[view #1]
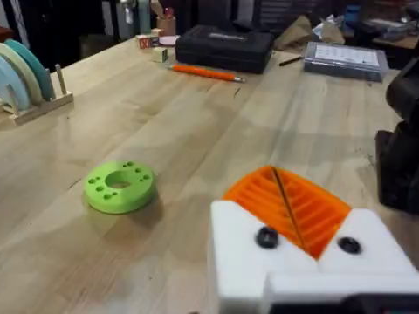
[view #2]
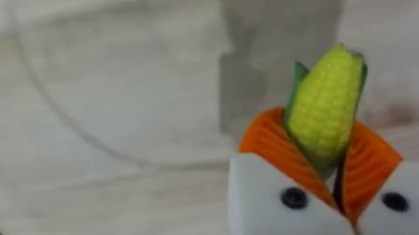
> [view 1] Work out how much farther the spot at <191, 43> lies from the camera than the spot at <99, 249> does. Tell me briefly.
Something like 45.1 cm.
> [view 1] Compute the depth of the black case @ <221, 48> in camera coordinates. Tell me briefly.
Approximately 77.1 cm.
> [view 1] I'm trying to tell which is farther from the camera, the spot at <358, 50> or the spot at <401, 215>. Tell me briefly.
The spot at <358, 50>, it's more distant.
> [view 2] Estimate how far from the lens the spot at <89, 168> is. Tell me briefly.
The depth is 30.8 cm.
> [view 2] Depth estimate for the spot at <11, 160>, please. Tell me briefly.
It's 31.1 cm away.
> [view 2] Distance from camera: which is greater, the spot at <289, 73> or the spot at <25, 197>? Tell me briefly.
It would be the spot at <25, 197>.
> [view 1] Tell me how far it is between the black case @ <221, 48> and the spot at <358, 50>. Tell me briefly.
39.7 cm
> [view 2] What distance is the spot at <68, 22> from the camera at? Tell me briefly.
Depth: 26.7 cm.
